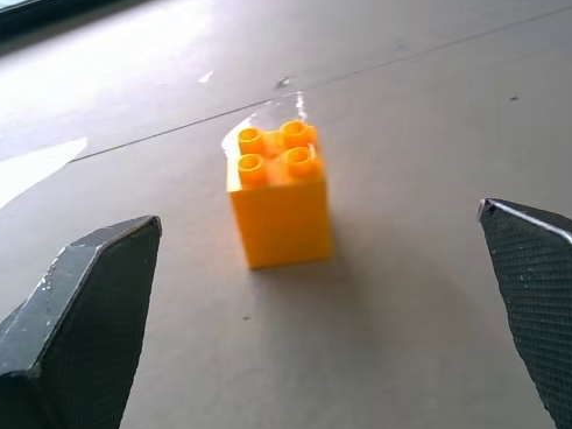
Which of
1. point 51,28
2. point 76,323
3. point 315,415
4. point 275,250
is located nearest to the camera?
point 76,323

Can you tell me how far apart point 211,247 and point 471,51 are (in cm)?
19.7

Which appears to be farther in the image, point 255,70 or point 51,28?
point 51,28

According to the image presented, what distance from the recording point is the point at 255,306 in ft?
0.522

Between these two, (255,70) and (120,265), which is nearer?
(120,265)

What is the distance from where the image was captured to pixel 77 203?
21.6 centimetres

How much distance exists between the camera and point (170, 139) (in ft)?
0.802

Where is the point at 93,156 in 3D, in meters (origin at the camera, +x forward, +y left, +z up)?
(0.242, 0.102, 0.031)

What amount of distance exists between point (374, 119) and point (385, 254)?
0.090 metres

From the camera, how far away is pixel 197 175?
0.219 m

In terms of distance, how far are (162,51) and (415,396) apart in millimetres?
289

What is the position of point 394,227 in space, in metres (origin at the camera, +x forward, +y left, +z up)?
(0.175, -0.041, -0.005)

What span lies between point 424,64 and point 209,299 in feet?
0.617

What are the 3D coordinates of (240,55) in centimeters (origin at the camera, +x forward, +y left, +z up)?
(30.2, 3.0, 10.6)

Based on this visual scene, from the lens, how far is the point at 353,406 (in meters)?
0.131

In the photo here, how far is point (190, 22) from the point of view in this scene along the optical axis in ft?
1.200

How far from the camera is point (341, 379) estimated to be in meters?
0.136

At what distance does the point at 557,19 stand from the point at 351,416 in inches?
11.05

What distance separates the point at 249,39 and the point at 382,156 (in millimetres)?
164

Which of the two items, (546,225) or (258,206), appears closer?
(546,225)

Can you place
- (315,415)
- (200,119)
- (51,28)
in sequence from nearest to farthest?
(315,415) < (200,119) < (51,28)

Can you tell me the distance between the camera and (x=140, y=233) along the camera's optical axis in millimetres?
90

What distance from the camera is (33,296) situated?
6.5 centimetres
